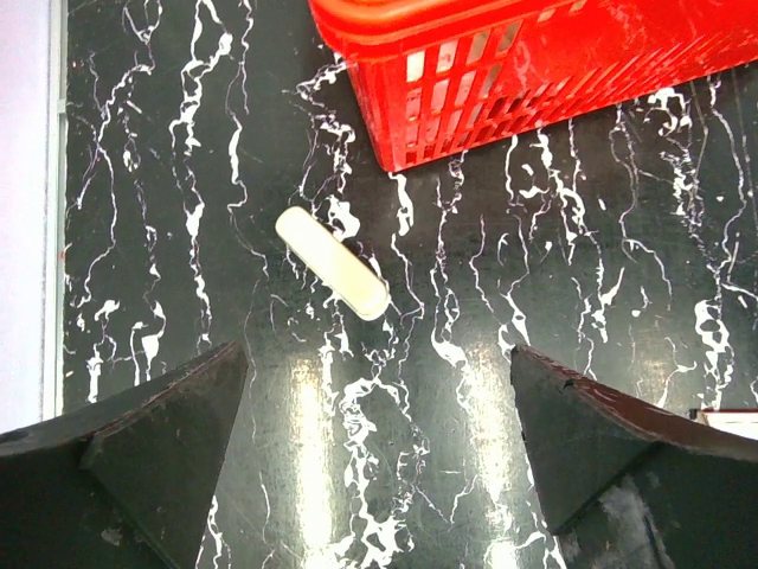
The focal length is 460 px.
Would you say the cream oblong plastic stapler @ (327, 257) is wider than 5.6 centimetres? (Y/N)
N
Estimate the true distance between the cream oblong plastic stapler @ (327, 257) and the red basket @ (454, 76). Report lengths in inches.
Approximately 6.1 inches
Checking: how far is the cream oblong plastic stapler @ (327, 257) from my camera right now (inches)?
Approximately 13.3 inches
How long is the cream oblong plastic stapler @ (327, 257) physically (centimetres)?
Approximately 10.7 centimetres
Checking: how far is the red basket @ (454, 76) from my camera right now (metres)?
Approximately 0.234 metres
